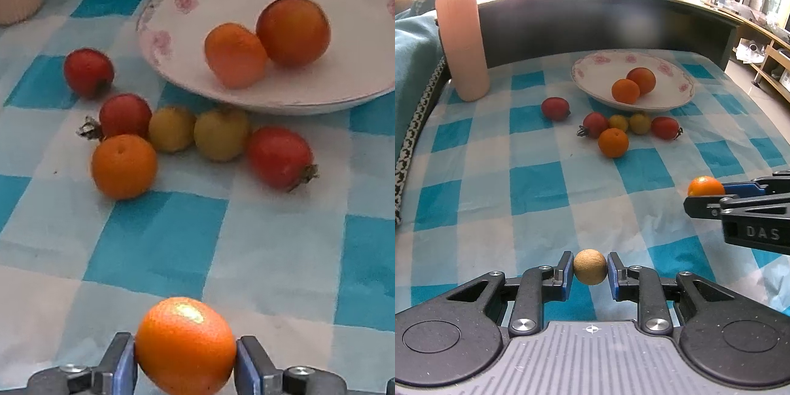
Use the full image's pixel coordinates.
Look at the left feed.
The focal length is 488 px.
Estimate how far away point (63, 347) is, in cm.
20.1
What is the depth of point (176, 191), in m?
0.242
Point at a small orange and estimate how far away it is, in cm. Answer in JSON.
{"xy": [185, 347], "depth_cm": 13.1}
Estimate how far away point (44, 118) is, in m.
0.293
